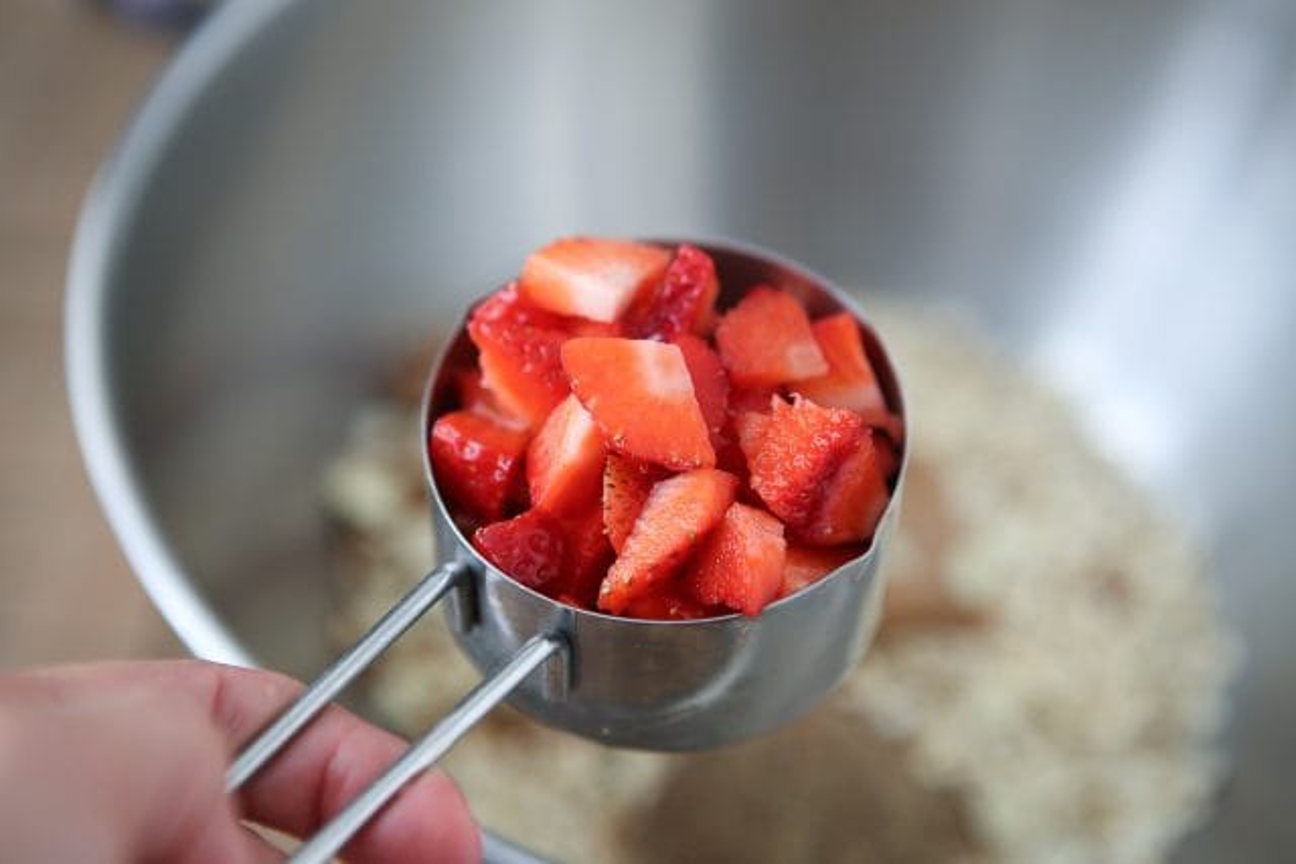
I'm wondering whether the diced fruit pile is less wide than 10 centimeters.
(A) No
(B) Yes
B
what is distance of the strawberry with white center @ (640, 399) to the camera
(A) 17.0 centimeters
(B) 31.9 centimeters
B
How wide is the strawberry with white center @ (640, 399), so I know how far to open the claw?
(A) 3.2 centimeters
(B) 1.6 centimeters
B
